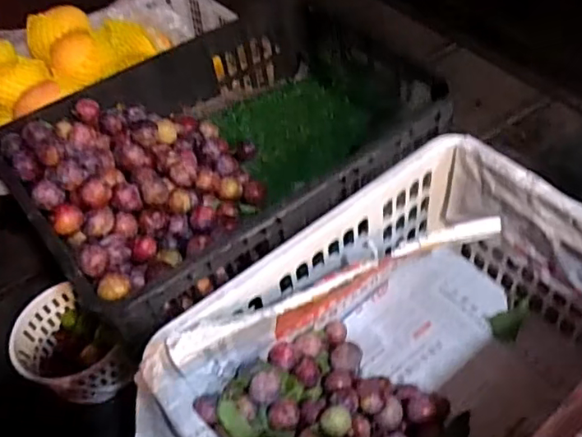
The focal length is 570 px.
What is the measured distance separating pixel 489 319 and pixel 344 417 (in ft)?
0.911

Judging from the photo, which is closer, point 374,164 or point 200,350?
point 200,350

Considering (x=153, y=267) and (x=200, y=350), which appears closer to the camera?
(x=200, y=350)

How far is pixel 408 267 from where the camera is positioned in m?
0.826

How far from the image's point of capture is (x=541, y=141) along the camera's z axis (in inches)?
49.95

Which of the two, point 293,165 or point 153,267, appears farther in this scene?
point 293,165

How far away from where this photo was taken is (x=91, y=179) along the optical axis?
649 mm

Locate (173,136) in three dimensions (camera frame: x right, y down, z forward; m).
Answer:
(-0.157, -0.111, 0.786)

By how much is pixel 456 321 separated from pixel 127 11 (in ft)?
2.690

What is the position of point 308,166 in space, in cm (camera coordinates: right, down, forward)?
(2.6, -7.5, 82.5)

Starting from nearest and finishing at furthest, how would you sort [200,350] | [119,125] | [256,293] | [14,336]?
[200,350] → [256,293] → [119,125] → [14,336]

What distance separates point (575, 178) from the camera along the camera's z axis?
119.8cm

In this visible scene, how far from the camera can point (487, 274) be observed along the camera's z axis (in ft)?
2.598

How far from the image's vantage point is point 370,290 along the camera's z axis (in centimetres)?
77.1

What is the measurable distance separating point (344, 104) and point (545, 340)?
464 millimetres

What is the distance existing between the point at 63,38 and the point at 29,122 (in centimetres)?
30.1

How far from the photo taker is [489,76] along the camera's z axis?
1436mm

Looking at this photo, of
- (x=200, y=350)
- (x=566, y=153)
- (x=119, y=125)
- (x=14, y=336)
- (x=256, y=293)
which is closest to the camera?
(x=200, y=350)

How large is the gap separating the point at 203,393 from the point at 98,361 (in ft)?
1.119

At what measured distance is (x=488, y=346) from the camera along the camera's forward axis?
0.731 metres

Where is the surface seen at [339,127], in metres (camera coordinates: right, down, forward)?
(0.075, -0.138, 0.864)

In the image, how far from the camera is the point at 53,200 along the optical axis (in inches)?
24.98

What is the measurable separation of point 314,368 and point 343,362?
0.036 meters
